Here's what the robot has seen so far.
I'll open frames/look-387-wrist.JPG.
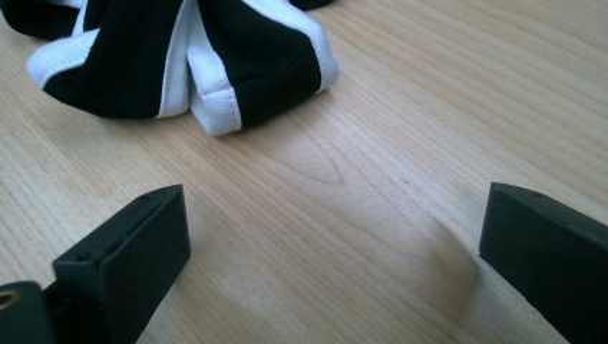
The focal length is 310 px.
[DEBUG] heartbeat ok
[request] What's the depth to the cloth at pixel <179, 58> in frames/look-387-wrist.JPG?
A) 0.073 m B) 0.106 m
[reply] B) 0.106 m
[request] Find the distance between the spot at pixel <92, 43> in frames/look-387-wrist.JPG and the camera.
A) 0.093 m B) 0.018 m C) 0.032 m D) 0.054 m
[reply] A) 0.093 m
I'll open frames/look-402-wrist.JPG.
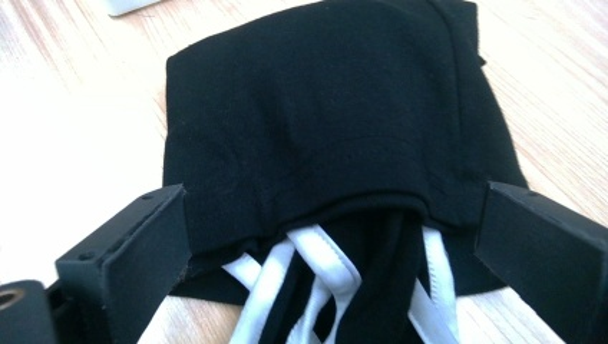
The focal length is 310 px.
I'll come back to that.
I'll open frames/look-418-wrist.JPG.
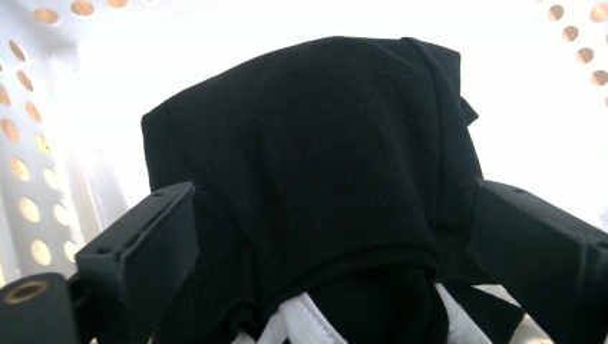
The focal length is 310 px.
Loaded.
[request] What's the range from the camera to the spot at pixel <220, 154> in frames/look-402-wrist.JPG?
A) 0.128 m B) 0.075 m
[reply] A) 0.128 m
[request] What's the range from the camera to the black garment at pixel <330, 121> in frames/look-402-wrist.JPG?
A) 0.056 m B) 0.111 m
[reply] B) 0.111 m
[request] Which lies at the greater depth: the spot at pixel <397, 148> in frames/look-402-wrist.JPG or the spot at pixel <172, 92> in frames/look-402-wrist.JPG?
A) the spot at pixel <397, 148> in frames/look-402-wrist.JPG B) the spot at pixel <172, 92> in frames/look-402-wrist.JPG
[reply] B) the spot at pixel <172, 92> in frames/look-402-wrist.JPG
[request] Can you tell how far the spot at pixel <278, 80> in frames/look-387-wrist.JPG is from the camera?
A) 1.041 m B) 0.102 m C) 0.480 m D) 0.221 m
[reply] B) 0.102 m
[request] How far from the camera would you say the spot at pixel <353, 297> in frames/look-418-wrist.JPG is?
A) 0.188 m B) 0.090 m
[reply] B) 0.090 m
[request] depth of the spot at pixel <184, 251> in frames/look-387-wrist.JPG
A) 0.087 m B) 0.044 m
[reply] A) 0.087 m
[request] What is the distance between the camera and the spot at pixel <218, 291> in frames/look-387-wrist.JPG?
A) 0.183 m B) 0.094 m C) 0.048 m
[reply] B) 0.094 m
